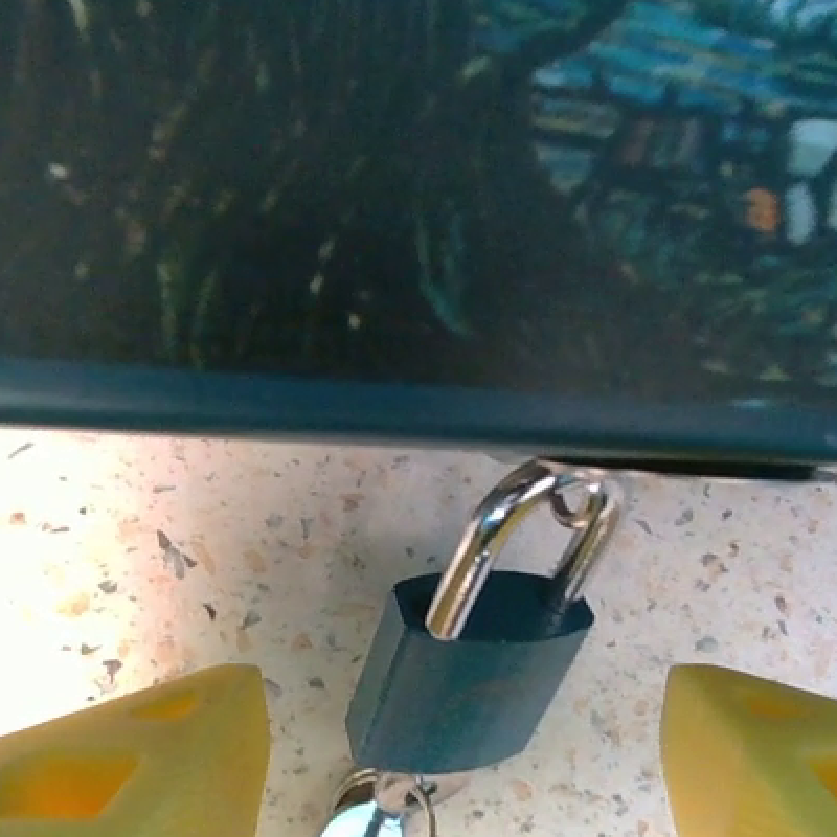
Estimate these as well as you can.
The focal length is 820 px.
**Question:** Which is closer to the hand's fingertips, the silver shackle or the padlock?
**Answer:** The padlock.

